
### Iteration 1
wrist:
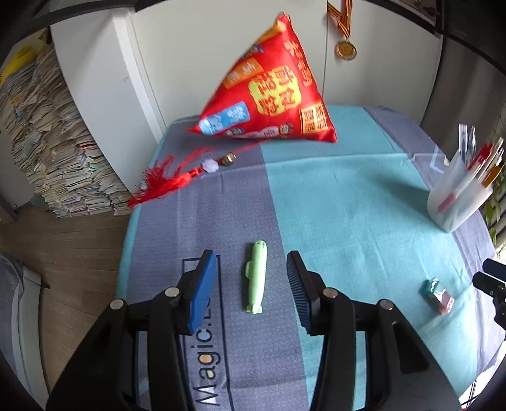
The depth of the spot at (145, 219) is 21 centimetres.

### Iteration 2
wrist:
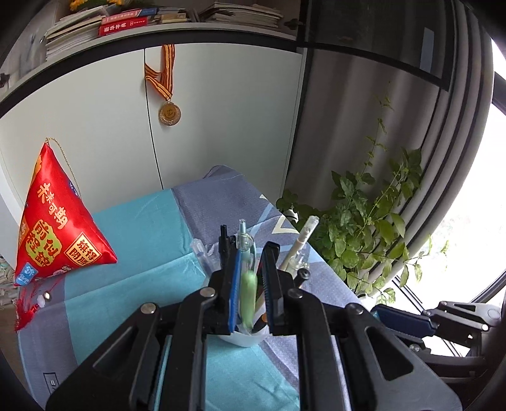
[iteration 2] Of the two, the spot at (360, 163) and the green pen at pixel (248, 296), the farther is the spot at (360, 163).
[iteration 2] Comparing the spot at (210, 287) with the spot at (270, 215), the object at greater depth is the spot at (270, 215).

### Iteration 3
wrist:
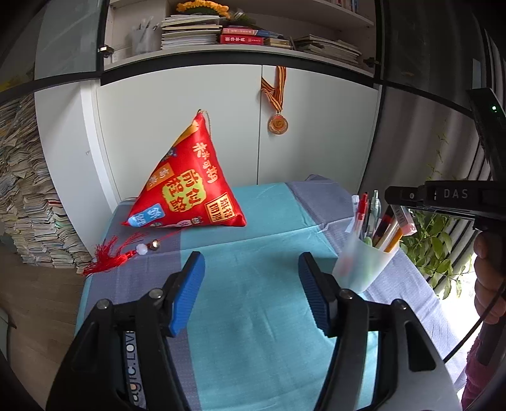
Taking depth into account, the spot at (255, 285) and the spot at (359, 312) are 21 centimetres apart.
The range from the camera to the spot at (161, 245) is 30 centimetres.
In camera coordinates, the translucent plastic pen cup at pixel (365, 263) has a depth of 21 centimetres.
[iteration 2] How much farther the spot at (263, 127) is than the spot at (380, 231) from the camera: 19 centimetres.
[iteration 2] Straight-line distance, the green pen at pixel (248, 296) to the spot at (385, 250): 63 centimetres.
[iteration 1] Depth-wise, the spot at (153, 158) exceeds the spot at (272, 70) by 10 centimetres.
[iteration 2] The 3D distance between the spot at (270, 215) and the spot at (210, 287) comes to 26 centimetres.
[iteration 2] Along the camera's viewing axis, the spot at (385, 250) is 54 centimetres out.
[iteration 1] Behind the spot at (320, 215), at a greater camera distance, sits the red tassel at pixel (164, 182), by 4 centimetres.
